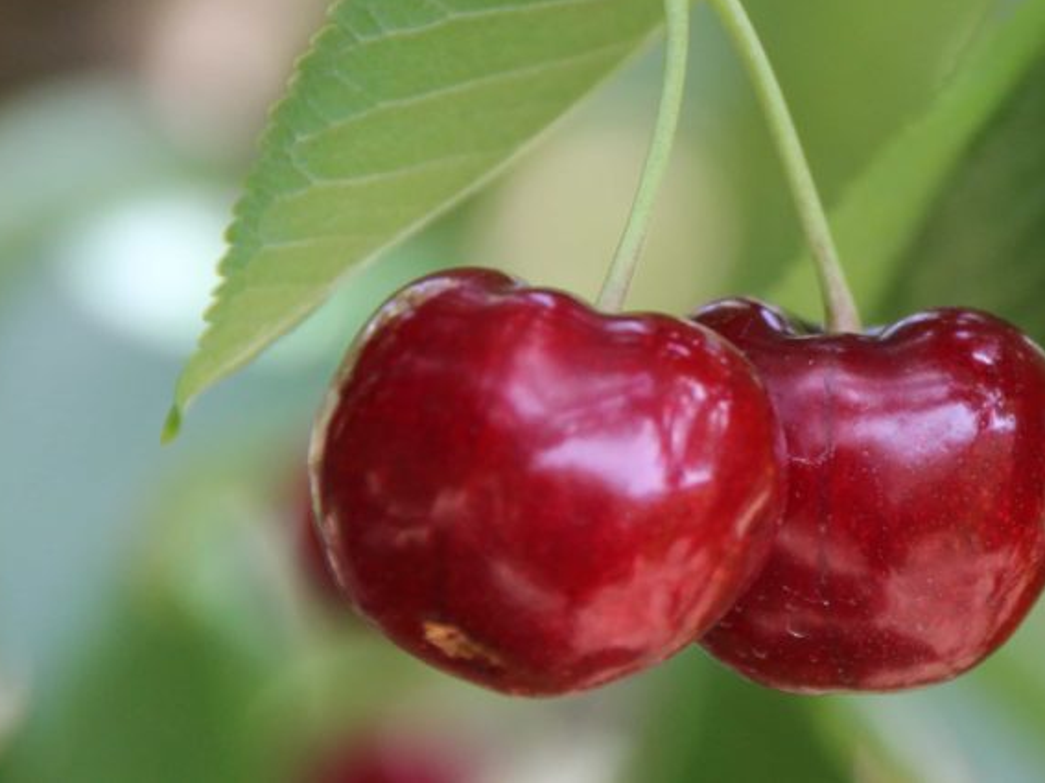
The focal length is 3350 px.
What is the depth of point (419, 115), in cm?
20.5
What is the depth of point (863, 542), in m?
0.189
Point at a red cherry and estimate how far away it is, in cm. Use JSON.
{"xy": [542, 483], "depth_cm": 17.4}
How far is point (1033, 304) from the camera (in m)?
0.259
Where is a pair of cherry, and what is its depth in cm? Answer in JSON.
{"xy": [692, 490], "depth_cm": 17.7}
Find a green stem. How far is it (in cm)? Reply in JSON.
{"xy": [778, 133], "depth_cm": 19.5}
